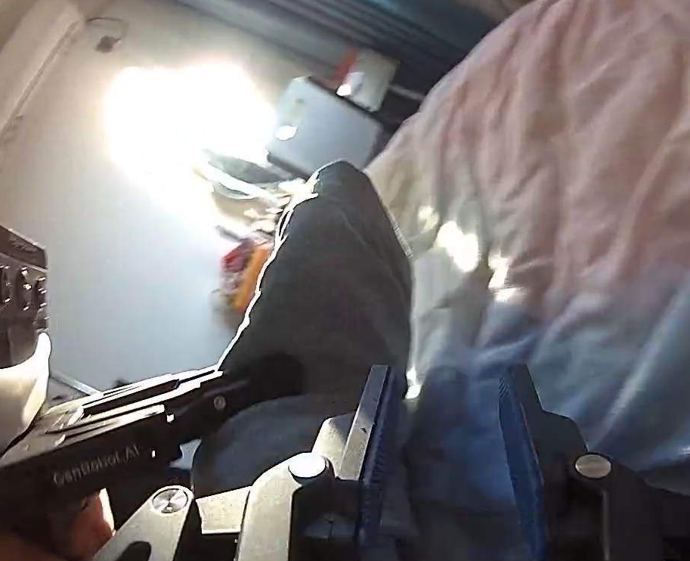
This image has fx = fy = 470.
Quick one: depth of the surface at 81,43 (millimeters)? I'd say 1695 mm.
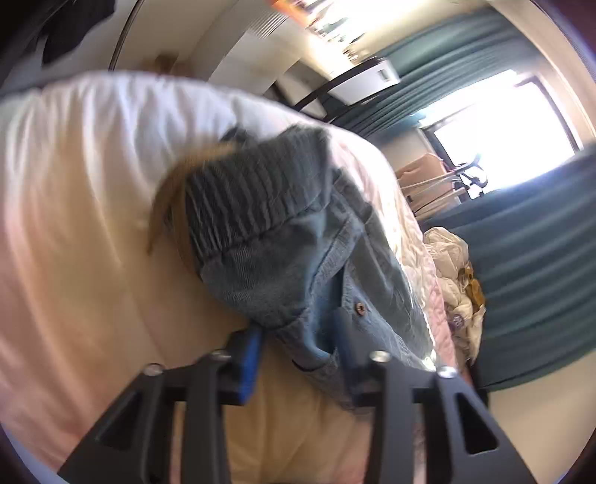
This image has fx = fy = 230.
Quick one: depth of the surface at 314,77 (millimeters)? I'd say 1349 mm.
